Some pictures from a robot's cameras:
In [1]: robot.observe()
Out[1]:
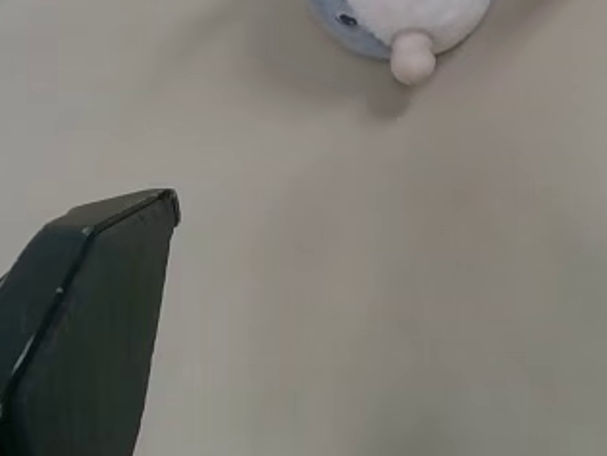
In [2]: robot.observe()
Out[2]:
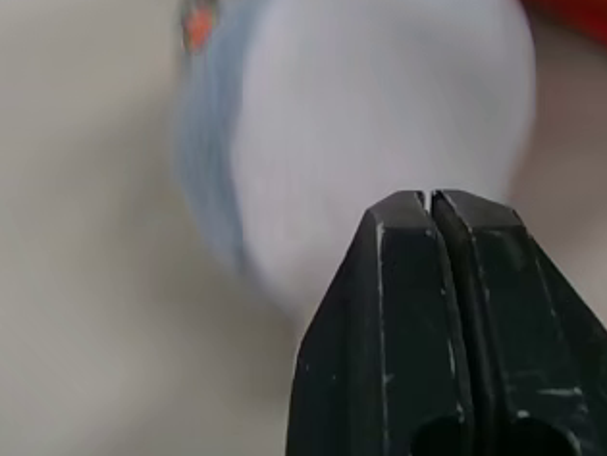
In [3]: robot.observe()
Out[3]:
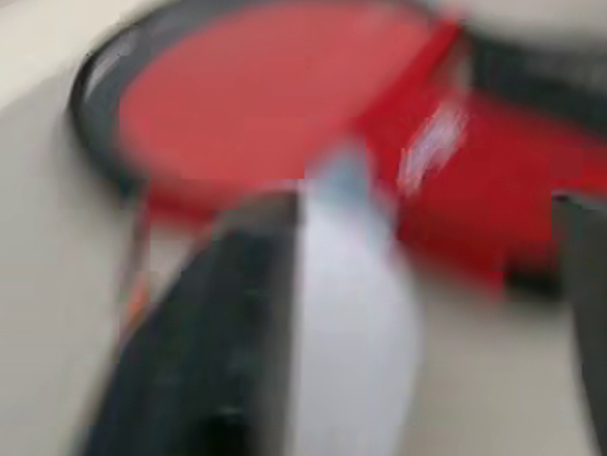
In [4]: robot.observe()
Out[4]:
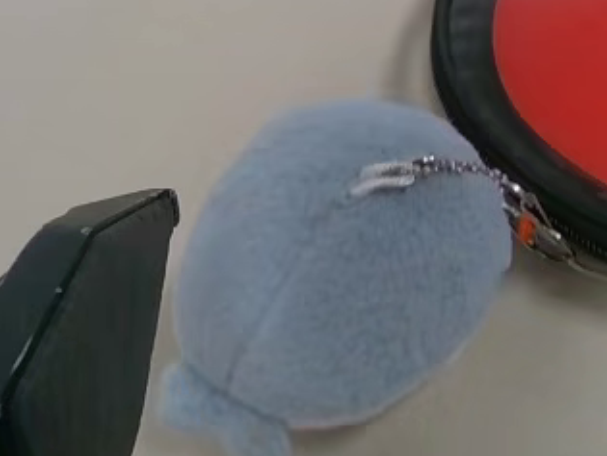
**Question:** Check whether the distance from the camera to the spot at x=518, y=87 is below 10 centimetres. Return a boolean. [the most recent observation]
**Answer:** false

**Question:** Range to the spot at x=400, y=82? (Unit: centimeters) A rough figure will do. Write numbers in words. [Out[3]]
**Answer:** thirty-one centimetres

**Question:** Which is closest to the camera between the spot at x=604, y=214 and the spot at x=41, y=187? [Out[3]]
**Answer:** the spot at x=604, y=214

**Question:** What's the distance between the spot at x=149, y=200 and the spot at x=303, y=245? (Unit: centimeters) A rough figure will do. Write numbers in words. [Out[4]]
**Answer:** five centimetres

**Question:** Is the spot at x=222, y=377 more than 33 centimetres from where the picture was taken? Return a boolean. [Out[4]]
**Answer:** false

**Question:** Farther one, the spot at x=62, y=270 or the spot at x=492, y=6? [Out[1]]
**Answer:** the spot at x=492, y=6

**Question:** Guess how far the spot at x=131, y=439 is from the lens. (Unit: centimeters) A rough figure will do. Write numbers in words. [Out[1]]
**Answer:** nine centimetres

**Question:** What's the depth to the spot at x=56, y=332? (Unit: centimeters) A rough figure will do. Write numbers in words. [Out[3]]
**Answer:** twenty-seven centimetres

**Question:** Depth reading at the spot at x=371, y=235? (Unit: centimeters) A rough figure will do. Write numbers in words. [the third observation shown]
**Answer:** twenty centimetres

